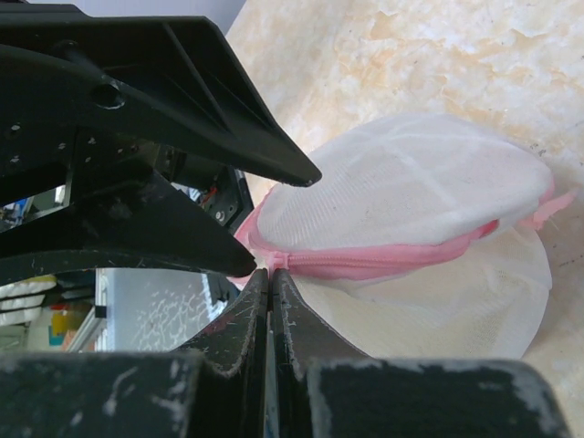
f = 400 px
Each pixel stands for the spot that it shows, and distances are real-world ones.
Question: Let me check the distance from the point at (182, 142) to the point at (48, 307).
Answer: 3342 mm

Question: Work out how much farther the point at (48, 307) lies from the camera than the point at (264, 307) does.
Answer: 2772 mm

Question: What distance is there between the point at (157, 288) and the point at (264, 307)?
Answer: 600 mm

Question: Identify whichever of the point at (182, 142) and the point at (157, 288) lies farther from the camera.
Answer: The point at (157, 288)

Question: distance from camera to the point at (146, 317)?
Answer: 664 mm

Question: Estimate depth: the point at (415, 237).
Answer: 160 mm

